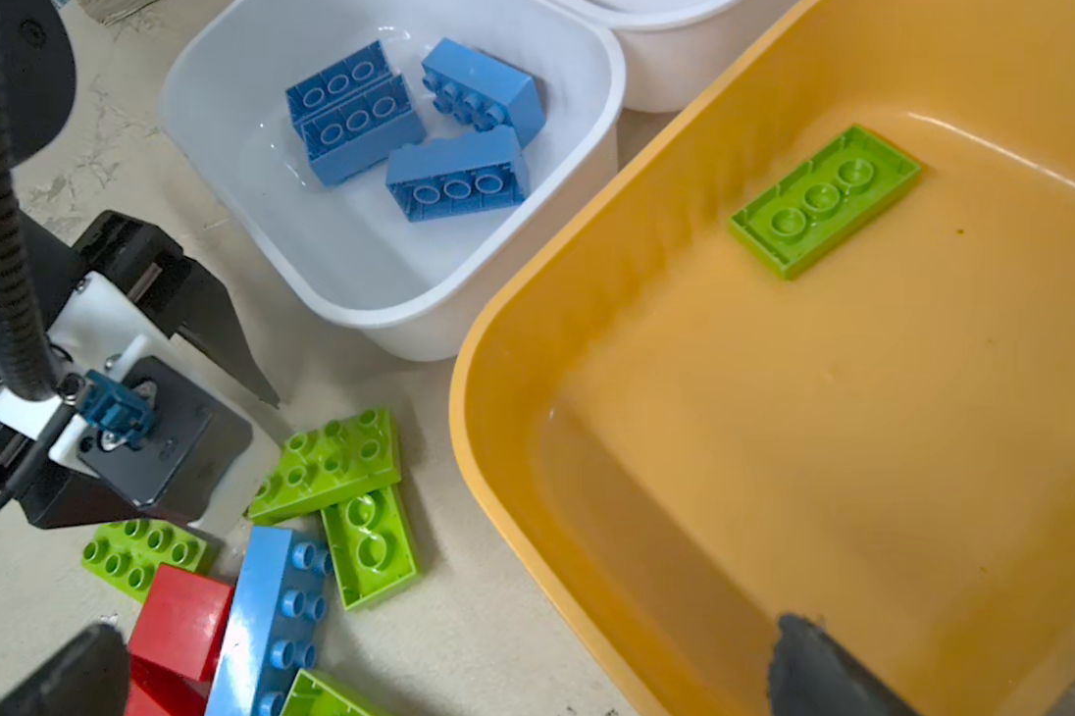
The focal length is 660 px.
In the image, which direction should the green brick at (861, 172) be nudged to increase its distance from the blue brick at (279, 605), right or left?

Right

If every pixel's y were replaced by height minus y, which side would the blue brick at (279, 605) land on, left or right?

Left

